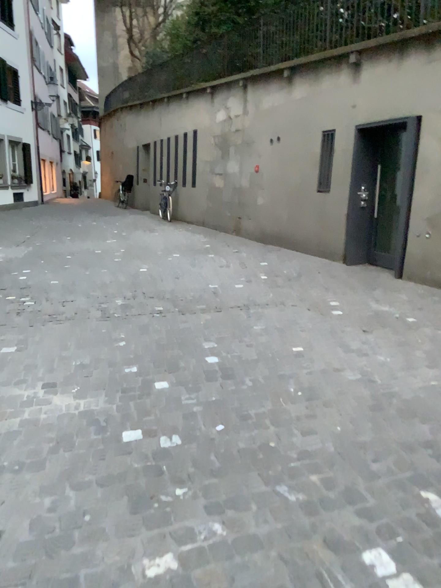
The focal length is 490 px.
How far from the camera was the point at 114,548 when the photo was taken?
5.64 feet

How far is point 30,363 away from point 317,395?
6.71 ft

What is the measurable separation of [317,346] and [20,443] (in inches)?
87.2

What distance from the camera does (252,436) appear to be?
248 cm

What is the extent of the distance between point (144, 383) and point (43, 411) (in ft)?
2.09

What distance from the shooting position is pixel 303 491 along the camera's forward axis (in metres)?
2.02

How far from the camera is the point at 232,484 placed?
2.08 meters

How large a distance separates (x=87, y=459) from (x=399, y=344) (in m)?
2.54

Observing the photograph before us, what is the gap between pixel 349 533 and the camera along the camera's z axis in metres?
1.78

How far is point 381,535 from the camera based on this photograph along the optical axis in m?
1.76

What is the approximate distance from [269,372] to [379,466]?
3.91ft

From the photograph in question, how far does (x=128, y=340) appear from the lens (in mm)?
3959

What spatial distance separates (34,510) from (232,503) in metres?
0.79

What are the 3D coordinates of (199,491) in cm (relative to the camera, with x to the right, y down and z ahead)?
(-8, 86, 204)

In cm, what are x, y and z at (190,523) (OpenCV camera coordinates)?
(-11, 90, 185)

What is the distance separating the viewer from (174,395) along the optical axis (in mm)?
2973

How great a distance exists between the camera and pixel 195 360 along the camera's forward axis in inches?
138

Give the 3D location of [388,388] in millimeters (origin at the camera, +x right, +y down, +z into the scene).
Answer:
(1047, 625, 3012)
